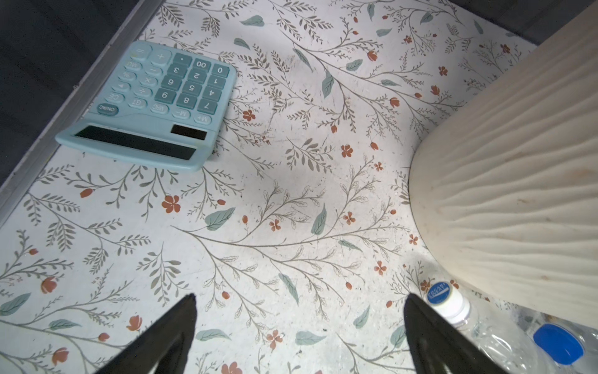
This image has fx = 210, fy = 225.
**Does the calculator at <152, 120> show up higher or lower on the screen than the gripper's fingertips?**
higher

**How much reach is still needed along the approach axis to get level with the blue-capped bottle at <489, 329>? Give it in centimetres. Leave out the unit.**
8.6

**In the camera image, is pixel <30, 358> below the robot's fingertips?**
yes

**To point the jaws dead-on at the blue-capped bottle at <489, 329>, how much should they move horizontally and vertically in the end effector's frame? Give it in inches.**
right 8.8, then down 6.3

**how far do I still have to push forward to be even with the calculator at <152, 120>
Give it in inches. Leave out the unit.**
6.2

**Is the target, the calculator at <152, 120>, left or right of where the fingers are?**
left

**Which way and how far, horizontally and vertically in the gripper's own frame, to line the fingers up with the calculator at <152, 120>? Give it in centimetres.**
left 14.5, then up 5.0

